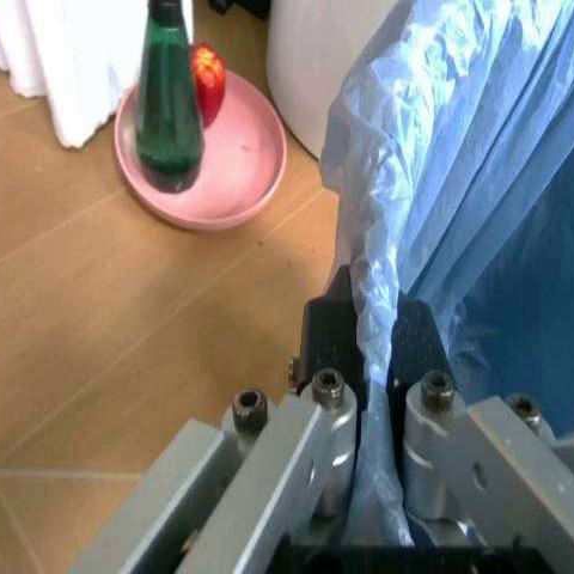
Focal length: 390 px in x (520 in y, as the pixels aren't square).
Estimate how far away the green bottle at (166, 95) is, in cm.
41.1
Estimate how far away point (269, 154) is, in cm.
54.6
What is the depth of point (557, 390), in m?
0.246
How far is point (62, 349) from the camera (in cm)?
38.6
